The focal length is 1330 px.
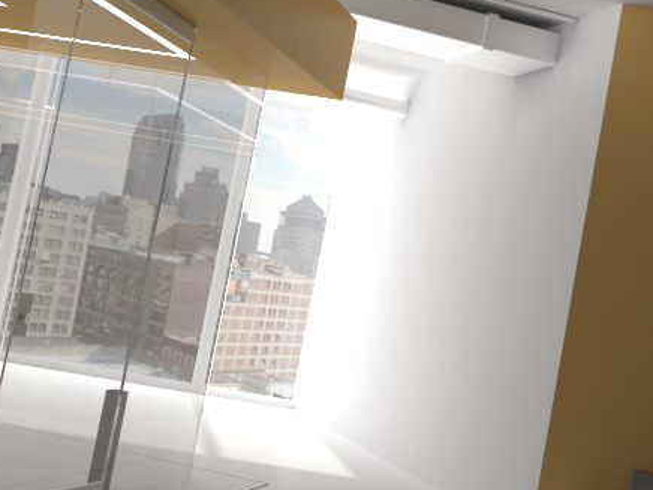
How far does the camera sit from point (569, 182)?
11.4m

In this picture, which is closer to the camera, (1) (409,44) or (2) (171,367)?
(2) (171,367)

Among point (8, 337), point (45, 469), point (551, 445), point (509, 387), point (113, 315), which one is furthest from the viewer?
point (509, 387)

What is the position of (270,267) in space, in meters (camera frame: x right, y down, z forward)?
(-0.78, 0.31, 18.56)

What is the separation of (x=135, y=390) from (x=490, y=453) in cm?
390

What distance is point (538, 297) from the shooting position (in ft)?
37.9

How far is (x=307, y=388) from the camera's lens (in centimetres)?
1819

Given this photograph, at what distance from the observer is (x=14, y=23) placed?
689cm

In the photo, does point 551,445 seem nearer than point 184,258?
No

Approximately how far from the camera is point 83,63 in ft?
25.3

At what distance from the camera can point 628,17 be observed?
434 inches

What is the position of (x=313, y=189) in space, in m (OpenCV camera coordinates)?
(-0.18, -0.78, 18.70)

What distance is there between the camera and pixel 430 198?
14812 millimetres

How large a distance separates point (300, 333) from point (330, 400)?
1831mm

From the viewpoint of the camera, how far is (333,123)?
18.8 m

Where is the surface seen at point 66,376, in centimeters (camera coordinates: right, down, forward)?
(-160, 81, 827)

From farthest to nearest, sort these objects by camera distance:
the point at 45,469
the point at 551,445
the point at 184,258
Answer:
the point at 551,445
the point at 184,258
the point at 45,469

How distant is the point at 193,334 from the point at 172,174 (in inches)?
60.4

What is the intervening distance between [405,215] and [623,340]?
5113 millimetres

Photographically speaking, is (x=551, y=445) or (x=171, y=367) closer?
(x=171, y=367)

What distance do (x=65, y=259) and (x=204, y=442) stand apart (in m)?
5.50

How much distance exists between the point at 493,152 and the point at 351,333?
427cm

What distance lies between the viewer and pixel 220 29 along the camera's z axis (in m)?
9.10
